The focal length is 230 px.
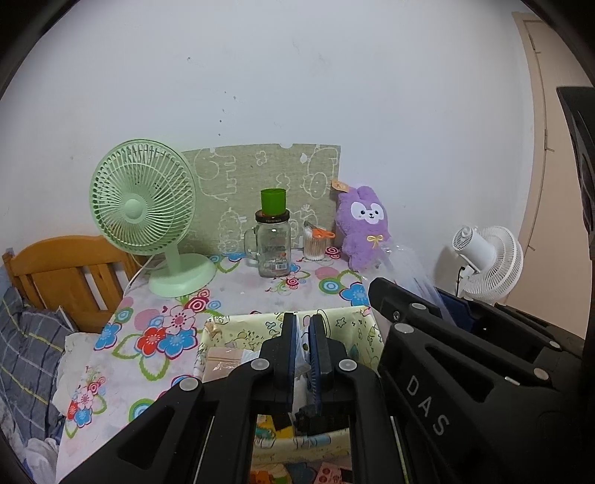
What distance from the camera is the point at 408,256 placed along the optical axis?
136mm

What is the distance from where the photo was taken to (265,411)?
0.207 ft

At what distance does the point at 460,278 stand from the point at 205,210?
32.22 inches

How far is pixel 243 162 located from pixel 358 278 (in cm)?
39.2

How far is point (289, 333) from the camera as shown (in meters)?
0.10

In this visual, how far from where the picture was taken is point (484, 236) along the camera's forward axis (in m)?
0.63

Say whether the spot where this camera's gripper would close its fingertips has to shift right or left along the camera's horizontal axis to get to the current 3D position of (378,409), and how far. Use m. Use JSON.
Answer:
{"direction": "right", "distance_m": 0.022}

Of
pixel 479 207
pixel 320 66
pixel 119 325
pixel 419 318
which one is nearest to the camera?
pixel 419 318

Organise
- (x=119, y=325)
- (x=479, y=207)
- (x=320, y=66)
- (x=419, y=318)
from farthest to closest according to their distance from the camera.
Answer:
(x=479, y=207) → (x=320, y=66) → (x=119, y=325) → (x=419, y=318)

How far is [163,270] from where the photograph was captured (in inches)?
19.12

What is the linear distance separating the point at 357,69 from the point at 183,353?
741 millimetres

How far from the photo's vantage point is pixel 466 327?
9.3 cm

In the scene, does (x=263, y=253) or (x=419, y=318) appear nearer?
(x=419, y=318)

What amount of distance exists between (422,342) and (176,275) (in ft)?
1.70

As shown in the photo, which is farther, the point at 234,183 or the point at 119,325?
the point at 234,183

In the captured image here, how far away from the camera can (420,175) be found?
608 mm

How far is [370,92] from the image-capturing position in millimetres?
469

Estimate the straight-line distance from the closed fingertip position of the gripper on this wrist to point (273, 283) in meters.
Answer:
0.36

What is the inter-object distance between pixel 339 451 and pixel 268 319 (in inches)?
6.65

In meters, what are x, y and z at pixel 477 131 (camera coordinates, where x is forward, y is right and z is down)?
(0.552, 0.656, -0.477)

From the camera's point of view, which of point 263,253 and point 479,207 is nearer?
point 263,253

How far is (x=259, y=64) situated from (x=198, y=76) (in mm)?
152

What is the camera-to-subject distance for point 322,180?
1.881 feet

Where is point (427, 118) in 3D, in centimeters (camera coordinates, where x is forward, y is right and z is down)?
(52.1, 39.1, -43.2)

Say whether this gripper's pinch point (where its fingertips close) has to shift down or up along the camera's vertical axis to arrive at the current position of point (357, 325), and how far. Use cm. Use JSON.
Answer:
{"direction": "down", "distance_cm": 4.9}

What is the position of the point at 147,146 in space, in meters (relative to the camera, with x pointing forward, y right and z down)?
(0.268, -0.240, -0.178)

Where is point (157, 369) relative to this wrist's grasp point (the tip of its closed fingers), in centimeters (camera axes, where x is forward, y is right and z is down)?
(14.3, -22.0, 13.3)
